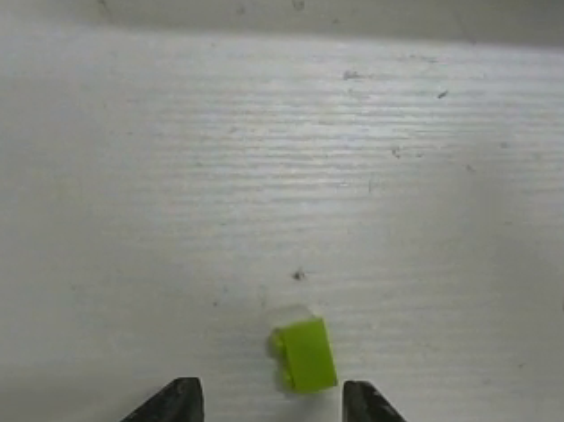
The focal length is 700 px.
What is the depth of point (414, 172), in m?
0.17
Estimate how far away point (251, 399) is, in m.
0.16
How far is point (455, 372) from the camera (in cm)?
17.1
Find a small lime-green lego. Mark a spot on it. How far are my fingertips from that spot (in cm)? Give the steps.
Where the fingertips would meet: at (281, 394), depth ≈ 14.9 cm
Small lime-green lego: at (301, 347), depth ≈ 15.6 cm
Forward = object depth - fingertip depth = 15.6 - 14.9 = 0.7 cm
Right of the fingertips ≈ 0.4 cm
Down from the fingertips ≈ -1.0 cm
Total distance = sqrt(forward^2 + right^2 + down^2) = sqrt(0.7^2 + 0.4^2 + (-1.0)^2) = 1.3 cm
